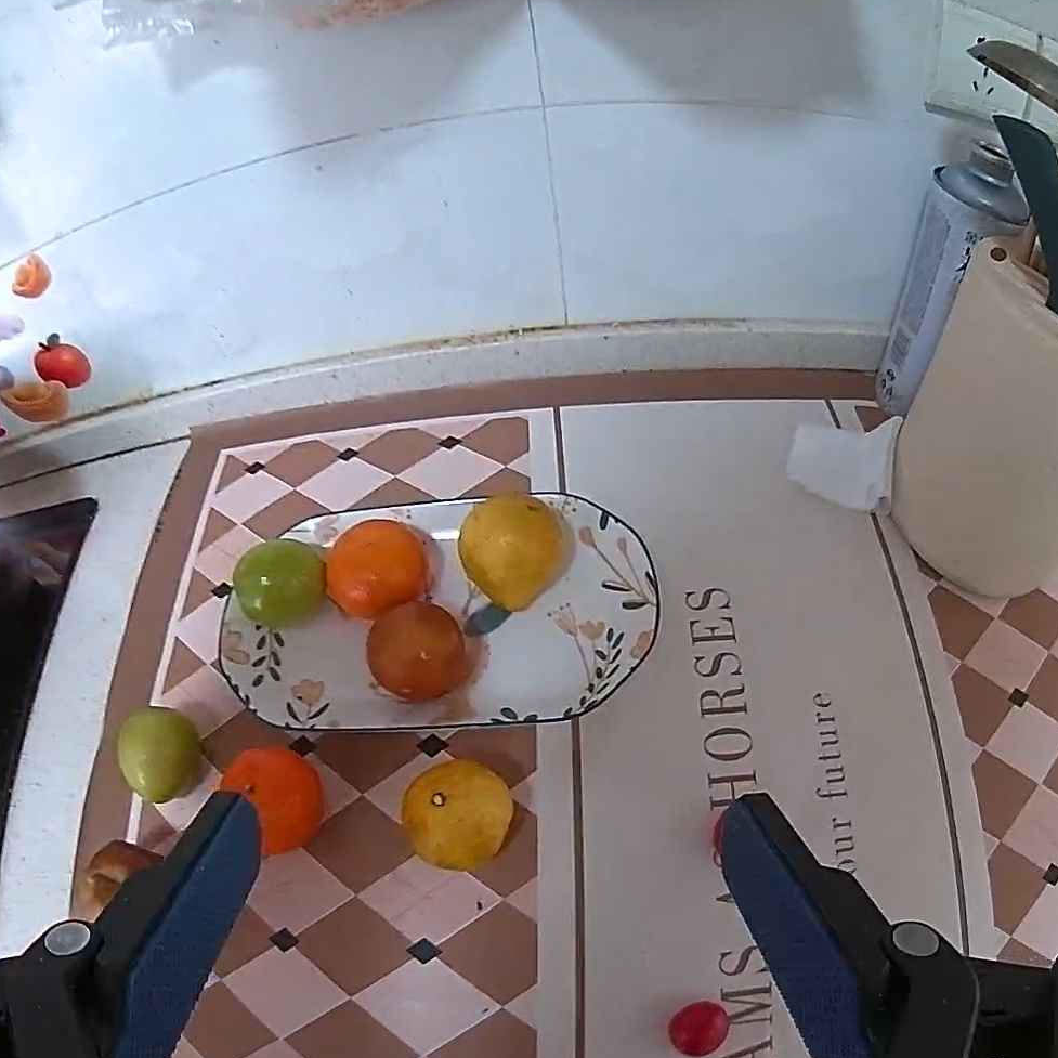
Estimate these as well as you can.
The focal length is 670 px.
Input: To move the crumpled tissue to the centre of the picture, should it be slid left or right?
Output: left
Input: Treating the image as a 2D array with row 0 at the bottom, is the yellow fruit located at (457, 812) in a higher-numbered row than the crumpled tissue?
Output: no
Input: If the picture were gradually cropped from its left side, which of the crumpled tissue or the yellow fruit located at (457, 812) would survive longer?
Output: the crumpled tissue
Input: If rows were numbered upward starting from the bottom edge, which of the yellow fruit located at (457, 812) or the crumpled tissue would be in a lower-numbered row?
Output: the yellow fruit
